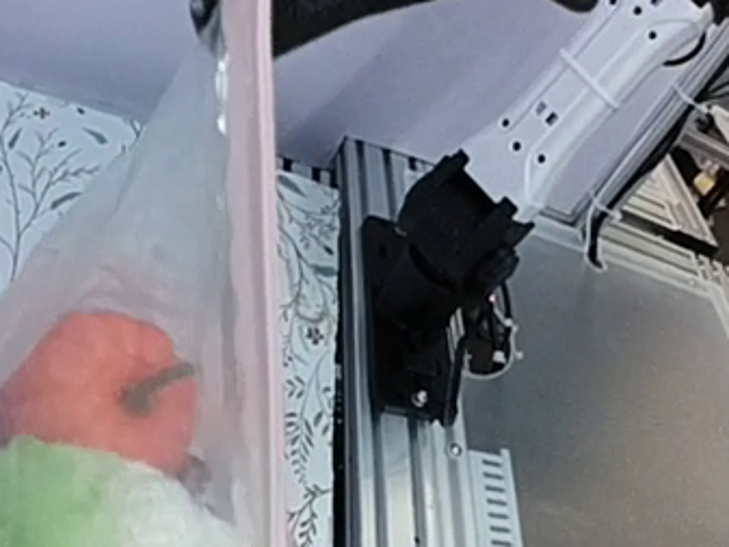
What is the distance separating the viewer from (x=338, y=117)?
0.725m

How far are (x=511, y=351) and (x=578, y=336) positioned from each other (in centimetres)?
9.5

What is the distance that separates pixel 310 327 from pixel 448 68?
306mm

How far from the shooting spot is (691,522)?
1.934ft

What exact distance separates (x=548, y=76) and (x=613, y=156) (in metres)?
0.324

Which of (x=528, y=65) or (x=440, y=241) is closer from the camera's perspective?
(x=440, y=241)

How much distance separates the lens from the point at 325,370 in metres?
0.529

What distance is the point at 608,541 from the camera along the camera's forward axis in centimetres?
53.5

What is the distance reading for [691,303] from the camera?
0.827 m

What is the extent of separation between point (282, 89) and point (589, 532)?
0.483 metres

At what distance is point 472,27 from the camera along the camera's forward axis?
0.665 m

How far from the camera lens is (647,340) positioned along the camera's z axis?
0.734 m

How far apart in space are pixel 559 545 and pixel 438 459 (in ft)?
0.381

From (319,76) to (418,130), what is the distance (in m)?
0.123

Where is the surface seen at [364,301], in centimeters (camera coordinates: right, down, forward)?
(0.0, 2.2, 58.8)

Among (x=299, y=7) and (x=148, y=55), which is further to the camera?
(x=148, y=55)

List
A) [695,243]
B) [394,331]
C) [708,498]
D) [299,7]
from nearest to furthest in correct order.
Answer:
[299,7], [394,331], [708,498], [695,243]

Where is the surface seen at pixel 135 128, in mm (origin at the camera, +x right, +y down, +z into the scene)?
(-199, -127, 613)

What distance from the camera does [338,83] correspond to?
697mm

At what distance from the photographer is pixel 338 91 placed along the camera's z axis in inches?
27.65

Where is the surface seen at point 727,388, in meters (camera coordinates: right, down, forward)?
(0.405, 0.127, 0.749)

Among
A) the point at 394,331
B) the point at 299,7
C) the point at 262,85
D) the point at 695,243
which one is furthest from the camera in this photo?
the point at 695,243

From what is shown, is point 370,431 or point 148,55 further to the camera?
point 148,55
